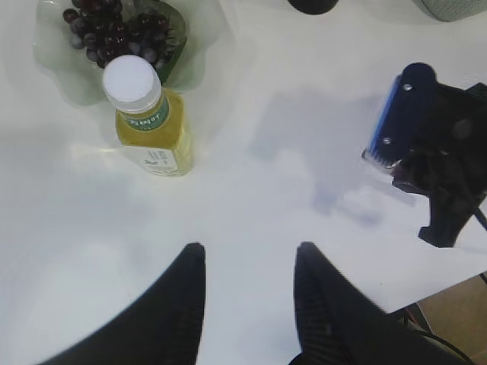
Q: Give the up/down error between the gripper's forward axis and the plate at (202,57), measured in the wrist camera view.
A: I'd say 3.6 cm up.
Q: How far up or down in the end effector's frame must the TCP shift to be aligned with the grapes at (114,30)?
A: It's 6.6 cm up in the gripper's frame.
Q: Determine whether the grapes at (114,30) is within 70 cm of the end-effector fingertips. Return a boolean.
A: True
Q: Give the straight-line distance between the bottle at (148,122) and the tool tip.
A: 21.9 cm from the fingertips.
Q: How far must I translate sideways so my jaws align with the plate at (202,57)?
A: Just about 5.6 cm to the left.
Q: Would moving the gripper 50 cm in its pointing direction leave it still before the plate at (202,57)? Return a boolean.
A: False
